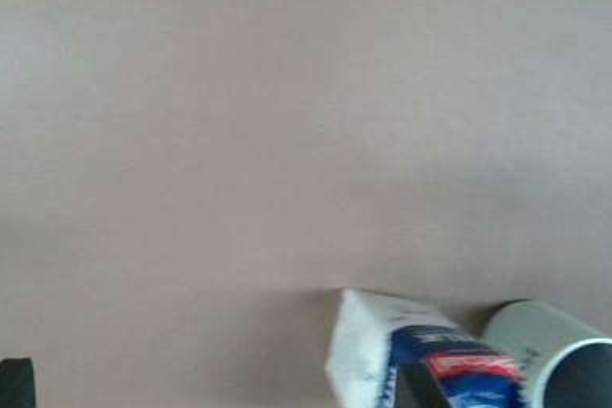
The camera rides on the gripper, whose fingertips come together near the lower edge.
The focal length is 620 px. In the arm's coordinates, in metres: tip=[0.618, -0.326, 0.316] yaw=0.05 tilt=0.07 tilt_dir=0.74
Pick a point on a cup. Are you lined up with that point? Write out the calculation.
Cup: pixel (587, 381)
Going straight down, the gripper lands at: (219, 227)
Offset right in the image ≈ 0.280 m
Offset up in the image ≈ -0.123 m
Image right, in the arm's axes = (cos(yaw), sin(yaw)) = (cos(0.05), sin(0.05)) = (0.999, 0.050)
Image up, in the arm's axes = (-sin(yaw), cos(yaw)) = (-0.050, 0.999)
Move = offset right · image right + offset up · image up = 0.280 · (0.999, 0.050) + (-0.123) · (-0.050, 0.999) = (0.286, -0.109) m
Goal = tip + move = (0.618, -0.326) + (0.286, -0.109) = (0.904, -0.435) m
Distance to move = √(0.286² + (-0.109)²) = 0.306 m
Lined up (within 0.02 m)? 0.306 ≥ 0.02, so no
